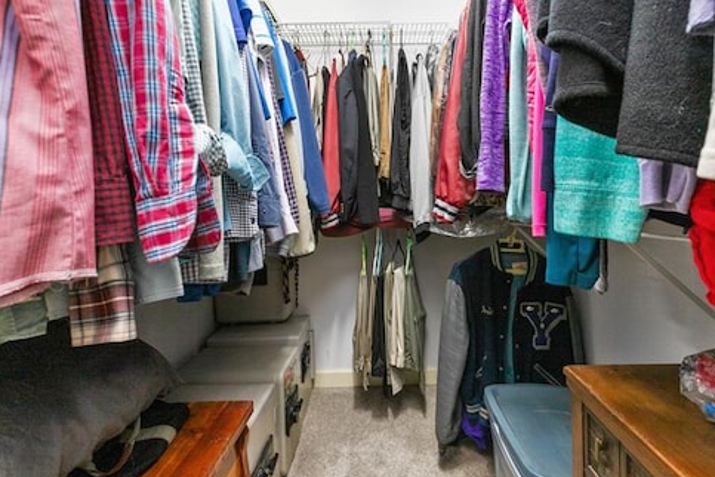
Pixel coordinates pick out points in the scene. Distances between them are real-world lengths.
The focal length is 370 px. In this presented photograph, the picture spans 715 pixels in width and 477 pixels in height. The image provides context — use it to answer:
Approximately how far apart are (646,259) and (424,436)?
119 cm

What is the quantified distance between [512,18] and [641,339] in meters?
0.96

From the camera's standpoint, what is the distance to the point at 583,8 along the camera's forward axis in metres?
0.34

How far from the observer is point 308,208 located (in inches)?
46.6

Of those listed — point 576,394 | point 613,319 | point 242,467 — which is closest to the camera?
point 576,394

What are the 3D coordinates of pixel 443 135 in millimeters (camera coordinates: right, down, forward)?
(294, -351, 1187)

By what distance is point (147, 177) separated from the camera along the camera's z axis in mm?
434

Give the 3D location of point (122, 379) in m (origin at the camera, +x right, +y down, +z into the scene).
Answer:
(-0.43, 0.25, 0.73)

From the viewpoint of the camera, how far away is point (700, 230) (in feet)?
1.28

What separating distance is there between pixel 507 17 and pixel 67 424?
1.11 meters

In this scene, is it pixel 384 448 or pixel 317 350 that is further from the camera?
pixel 317 350

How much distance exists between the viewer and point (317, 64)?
1.84 m

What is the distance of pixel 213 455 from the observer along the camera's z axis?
0.76 meters

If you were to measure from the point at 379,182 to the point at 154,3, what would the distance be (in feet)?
4.05

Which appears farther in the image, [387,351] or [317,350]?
[317,350]

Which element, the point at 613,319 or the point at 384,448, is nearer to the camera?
the point at 613,319

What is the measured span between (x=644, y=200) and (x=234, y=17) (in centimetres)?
79

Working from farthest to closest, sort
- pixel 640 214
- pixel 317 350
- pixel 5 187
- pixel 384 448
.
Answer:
pixel 317 350 > pixel 384 448 > pixel 640 214 > pixel 5 187

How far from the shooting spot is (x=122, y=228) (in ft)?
1.48

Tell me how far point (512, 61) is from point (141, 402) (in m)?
1.00

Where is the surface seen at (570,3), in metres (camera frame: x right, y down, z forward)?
(0.23, -0.25, 0.35)

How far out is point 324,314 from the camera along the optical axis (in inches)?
81.9

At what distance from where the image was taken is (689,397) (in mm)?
598
